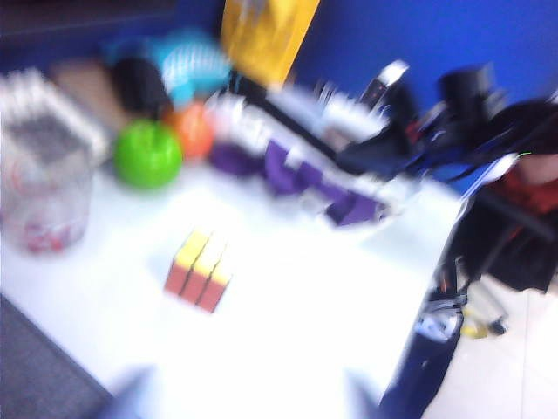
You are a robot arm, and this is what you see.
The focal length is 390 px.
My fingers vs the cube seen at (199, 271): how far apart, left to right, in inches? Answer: 2.9 inches left
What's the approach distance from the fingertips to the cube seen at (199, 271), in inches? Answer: 9.1 inches
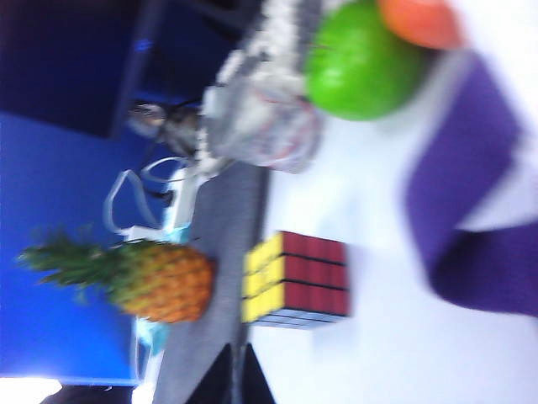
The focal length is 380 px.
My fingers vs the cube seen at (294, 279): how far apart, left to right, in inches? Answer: 0.8 inches right
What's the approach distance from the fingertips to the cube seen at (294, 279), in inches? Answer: 5.5 inches
